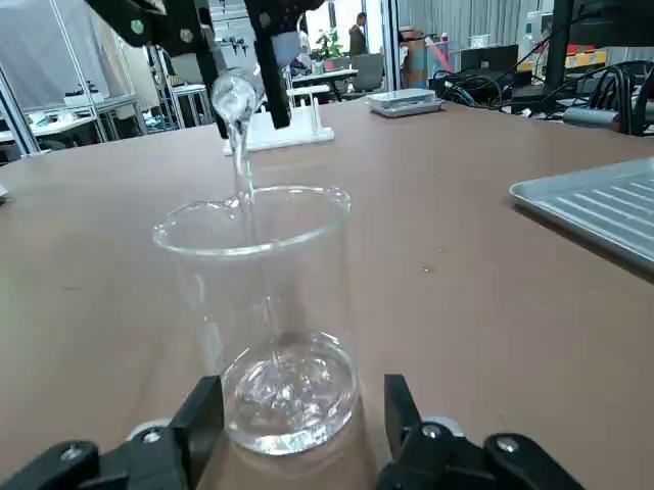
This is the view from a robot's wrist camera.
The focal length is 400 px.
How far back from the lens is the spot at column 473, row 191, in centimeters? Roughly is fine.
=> 43 cm.
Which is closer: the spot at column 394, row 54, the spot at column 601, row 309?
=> The spot at column 601, row 309.
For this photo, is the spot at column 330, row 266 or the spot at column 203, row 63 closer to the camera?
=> The spot at column 330, row 266.
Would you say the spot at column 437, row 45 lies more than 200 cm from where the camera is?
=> No.
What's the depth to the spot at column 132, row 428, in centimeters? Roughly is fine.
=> 19 cm.
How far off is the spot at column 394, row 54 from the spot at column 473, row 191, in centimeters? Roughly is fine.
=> 105 cm.
